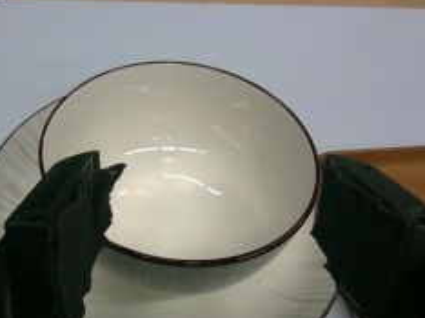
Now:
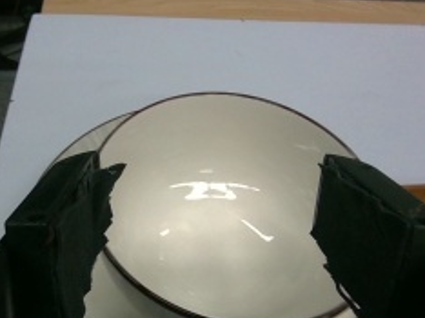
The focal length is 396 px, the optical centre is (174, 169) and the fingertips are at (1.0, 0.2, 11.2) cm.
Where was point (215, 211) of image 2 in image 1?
[169, 174]
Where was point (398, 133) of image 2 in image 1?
[346, 102]
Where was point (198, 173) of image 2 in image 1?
[151, 140]
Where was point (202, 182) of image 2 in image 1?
[155, 148]
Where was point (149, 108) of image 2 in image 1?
[98, 77]
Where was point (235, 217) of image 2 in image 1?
[188, 178]
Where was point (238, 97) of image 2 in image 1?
[190, 66]
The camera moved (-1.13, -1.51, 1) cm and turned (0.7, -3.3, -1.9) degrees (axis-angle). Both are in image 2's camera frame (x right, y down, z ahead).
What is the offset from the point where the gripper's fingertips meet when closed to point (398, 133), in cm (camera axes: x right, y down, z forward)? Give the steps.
Match in image 1: (346, 102)
Lens distortion: small
Without the rotation = (346, 102) rotated by (-0.7, 3.3, 1.9) degrees = (376, 111)
Parallax in x = 376 - 398 = -22 px
Pixels from centre = 376 - 174 = 202 px
Depth = (focal length · move right - pixels from centre · move ahead) / parallax = (396 · (-1.13) - 202 · 1) / (-22) = (-447.48 - 202) / (-22) = -649.48 / (-22) = 29.5 cm
Right of the camera = (x - centre x) · depth / focal length = (398 - 174) · 29.5 / 396 = 16.7 cm
Down from the camera = (y - centre y) · depth / focal length = (133 - 169) · 29.5 / 396 = -2.7 cm
Offset = (right, down, depth) - fingertips = (16.7, -2.7, 29.5) - (1.0, 0.2, 11.2) = (15.7, -2.9, 18.3) cm
Between the fingers? no
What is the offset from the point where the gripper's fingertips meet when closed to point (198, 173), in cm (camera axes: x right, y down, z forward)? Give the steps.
Match in image 1: (151, 140)
Lens distortion: small
Without the rotation = (151, 140) rotated by (-0.7, 3.3, 1.9) degrees = (175, 145)
Parallax in y = 145 - 173 = -28 px
Pixels from centre = 145 - 169 = -24 px
Depth = (focal length · move down - pixels from centre · move ahead) / parallax = (396 · (-1.51) - (-24) · 1) / (-28) = (-597.96 - (-24)) / (-28) = -573.96 / (-28) = 20.5 cm
Right of the camera = (x - centre x) · depth / focal length = (198 - 174) · 20.5 / 396 = 1.2 cm
Down from the camera = (y - centre y) · depth / focal length = (173 - 169) · 20.5 / 396 = 0.2 cm
Offset = (right, down, depth) - fingertips = (1.2, 0.2, 20.5) - (1.0, 0.2, 11.2) = (0.2, 0.0, 9.3) cm
Between the fingers? no
